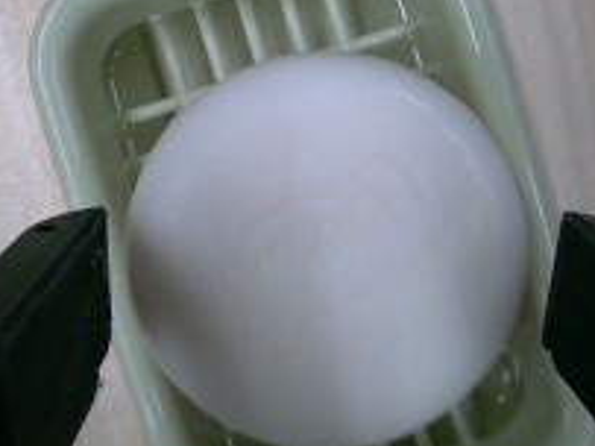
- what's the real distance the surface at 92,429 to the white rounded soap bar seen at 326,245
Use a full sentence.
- A straight line from the surface at 92,429 to the white rounded soap bar seen at 326,245 would be 9.4 cm long.
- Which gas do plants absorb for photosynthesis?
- Plants absorb carbon dioxide for photosynthesis.
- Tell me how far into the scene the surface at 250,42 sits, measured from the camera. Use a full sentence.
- The distance between the lens and the surface at 250,42 is 13.3 cm.
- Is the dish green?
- Yes, pale green.
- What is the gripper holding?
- The gripper doesn't appear to be holding anything.
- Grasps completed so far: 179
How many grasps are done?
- 179 grasps have been completed so far.
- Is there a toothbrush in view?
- No, there is no toothbrush in view.
